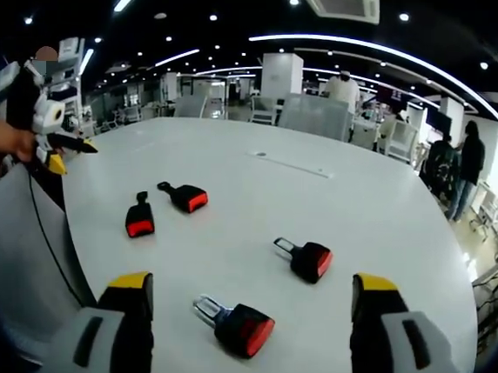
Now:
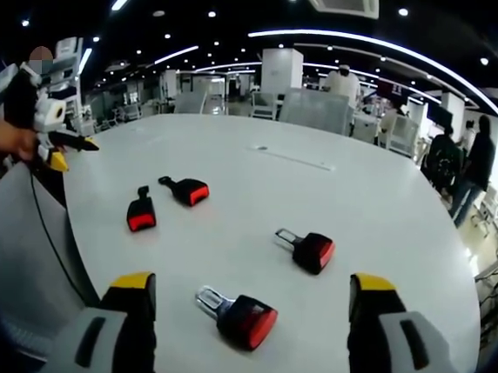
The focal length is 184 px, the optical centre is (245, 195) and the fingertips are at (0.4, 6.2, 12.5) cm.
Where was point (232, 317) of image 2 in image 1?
[229, 325]
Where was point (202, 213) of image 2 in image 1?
[200, 220]
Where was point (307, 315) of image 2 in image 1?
[304, 322]
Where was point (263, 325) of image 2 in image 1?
[260, 334]
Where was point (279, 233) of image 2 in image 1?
[278, 242]
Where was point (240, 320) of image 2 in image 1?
[238, 328]
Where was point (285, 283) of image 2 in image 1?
[282, 292]
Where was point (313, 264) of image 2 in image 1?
[311, 274]
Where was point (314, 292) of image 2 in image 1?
[312, 301]
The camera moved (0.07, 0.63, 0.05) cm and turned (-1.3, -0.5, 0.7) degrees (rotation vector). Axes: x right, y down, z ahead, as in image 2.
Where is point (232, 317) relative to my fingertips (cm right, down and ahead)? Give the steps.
Match in image 1: (229, 325)
Lens distortion: too large to triangulate
Estimated depth ≈ 14.2 cm
Right of the camera ≈ -1.2 cm
Down from the camera ≈ 11.1 cm
Offset = (right, down, depth) − fingertips = (-1.2, 11.1, 14.2) − (0.4, 6.2, 12.5) = (-1.6, 4.9, 1.7) cm
Between the fingers? no
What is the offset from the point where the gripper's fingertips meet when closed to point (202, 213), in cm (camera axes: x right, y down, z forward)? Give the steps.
Match in image 1: (200, 220)
Lens distortion: small
Corrected for the turn = (200, 220) rotated by (1.3, 0.5, -0.7) degrees = (202, 216)
Parallax in y = 216 − 213 = 3 px, too small to triangulate
Estimated depth ≈ 31.9 cm
Right of the camera = (x − centre x) × depth / focal length = (202 − 245) × 31.9 / 184 = -7.5 cm
Down from the camera = (y − centre y) × depth / focal length = (213 − 195) × 31.9 / 184 = 3.1 cm
Offset = (right, down, depth) − fingertips = (-7.5, 3.1, 31.9) − (0.4, 6.2, 12.5) = (-7.9, -3.1, 19.4) cm
Between the fingers? no
